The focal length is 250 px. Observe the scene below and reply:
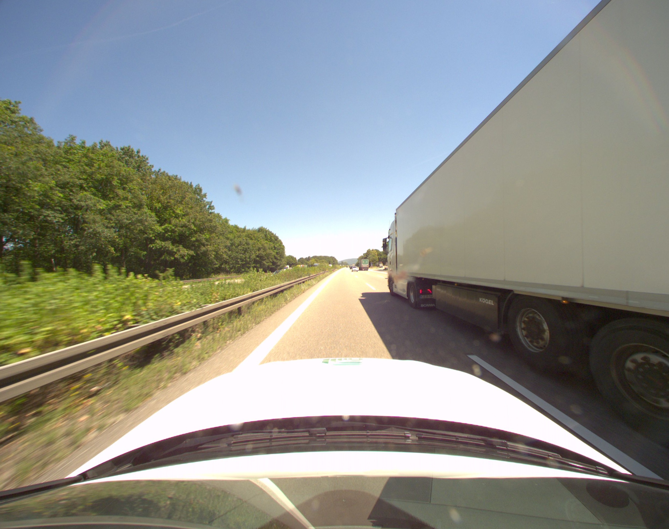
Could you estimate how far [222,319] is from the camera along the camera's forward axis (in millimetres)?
6272

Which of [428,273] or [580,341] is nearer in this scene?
[580,341]

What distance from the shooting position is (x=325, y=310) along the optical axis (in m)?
8.70

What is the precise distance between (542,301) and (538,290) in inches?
21.6

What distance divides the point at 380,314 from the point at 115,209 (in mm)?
42083

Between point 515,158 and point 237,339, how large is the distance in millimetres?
5889

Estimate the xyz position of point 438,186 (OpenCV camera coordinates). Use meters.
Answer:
(2.54, -1.92, 6.37)

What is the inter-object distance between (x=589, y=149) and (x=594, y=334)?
190 centimetres

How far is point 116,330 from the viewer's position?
3.37 meters

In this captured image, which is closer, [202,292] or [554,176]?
[554,176]

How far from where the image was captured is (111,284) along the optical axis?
3.87 meters

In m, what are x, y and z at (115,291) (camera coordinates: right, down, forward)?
(-3.58, 0.45, 4.01)

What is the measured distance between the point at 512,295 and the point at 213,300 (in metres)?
6.91

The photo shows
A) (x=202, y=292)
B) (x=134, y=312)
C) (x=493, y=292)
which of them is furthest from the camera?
(x=202, y=292)

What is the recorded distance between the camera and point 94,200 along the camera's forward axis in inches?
1141

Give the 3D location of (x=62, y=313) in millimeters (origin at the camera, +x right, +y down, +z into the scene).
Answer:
(-3286, 594, 2968)

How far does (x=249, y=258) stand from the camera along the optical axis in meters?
68.5

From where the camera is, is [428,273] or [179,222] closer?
[428,273]

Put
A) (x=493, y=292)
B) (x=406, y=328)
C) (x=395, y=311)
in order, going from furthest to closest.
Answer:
(x=395, y=311), (x=406, y=328), (x=493, y=292)

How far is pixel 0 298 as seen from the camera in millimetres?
2467

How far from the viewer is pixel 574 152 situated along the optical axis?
268 centimetres

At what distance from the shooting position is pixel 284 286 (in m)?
13.0

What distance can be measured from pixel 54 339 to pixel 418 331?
5834mm
